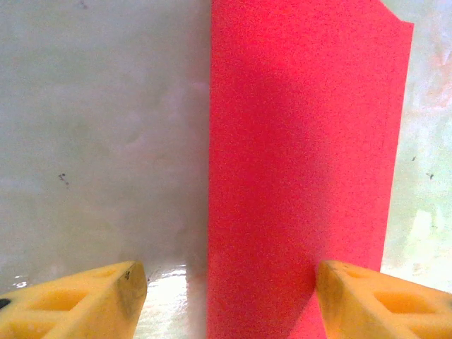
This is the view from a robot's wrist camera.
Q: How much does the wrist need to advance for the fingertips to be even with the red sheet at <309, 72>? Round it. Write numbers in words.
A: four centimetres
Q: How much do I need to move up or down, in my own frame, to center the gripper on the red sheet at <309, 72>? Round it. Write numbers in words.
A: up: five centimetres
Q: Checking alignment with the red sheet at <309, 72>: does the arm go left or right?
A: right
